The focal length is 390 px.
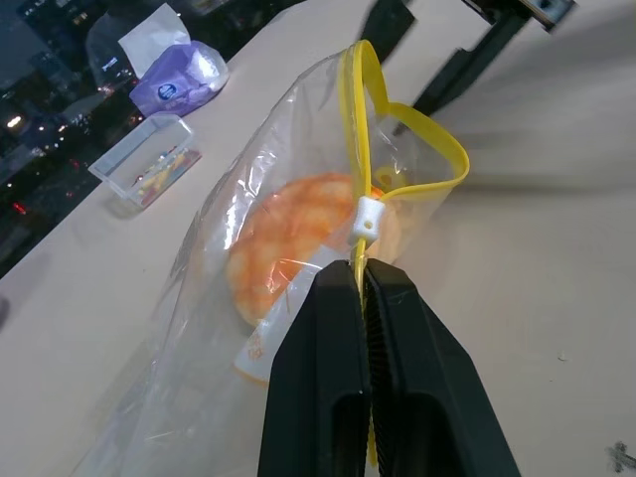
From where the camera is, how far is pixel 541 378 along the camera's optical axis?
126 mm

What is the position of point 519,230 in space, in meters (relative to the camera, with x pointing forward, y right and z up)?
(0.168, 0.086, 0.005)

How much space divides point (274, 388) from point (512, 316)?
113mm

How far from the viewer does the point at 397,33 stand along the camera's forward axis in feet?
0.655

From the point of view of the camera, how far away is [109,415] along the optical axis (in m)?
0.217

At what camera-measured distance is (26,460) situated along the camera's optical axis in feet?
0.752

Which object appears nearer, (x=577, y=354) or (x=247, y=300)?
(x=577, y=354)

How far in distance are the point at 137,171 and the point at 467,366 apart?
45.8 cm

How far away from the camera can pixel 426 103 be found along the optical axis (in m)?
0.221

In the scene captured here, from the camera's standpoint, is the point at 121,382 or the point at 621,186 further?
the point at 121,382

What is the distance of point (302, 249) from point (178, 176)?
30.9 centimetres

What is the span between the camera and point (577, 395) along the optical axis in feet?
0.389

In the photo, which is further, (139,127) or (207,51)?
(207,51)

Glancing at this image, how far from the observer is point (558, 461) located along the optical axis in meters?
0.110

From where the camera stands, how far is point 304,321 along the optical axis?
0.247 ft

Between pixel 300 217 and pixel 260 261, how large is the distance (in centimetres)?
2.9

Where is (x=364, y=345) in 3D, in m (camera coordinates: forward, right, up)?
(0.067, 0.008, -0.018)
